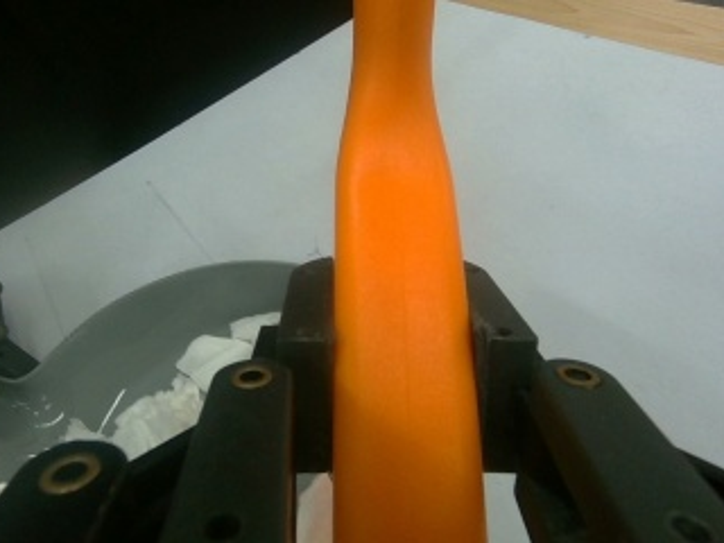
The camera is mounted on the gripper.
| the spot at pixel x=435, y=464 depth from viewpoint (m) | 0.074 |
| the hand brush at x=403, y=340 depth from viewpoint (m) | 0.081 |
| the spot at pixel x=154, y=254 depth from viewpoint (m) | 0.299 |
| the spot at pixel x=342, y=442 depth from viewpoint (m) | 0.077 |
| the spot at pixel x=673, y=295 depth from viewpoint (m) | 0.209 |
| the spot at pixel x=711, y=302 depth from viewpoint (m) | 0.204 |
